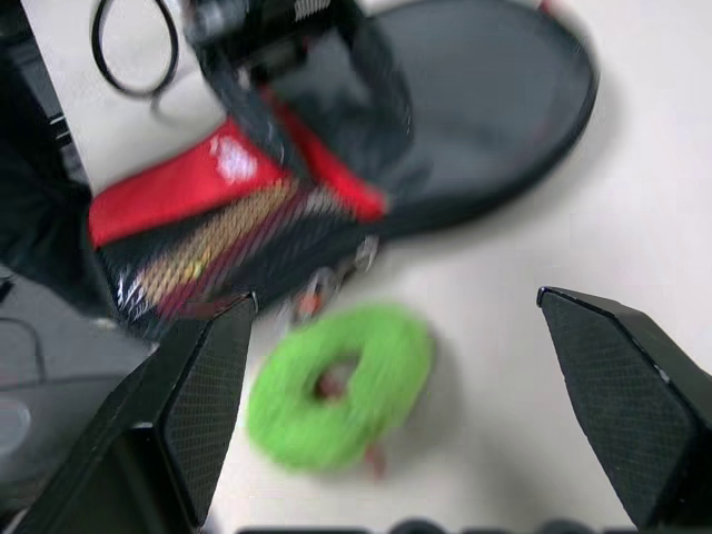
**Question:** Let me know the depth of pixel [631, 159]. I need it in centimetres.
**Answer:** About 21.6 centimeters.

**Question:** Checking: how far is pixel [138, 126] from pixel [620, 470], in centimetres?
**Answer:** About 31.4 centimeters apart.

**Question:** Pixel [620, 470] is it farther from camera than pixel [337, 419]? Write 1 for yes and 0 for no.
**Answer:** 0

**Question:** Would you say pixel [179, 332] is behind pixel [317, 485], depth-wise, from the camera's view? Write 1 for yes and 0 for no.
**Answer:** 0

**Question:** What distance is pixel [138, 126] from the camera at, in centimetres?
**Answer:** The depth is 29.0 centimeters.

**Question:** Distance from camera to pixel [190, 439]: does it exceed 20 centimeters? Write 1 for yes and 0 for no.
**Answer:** 0

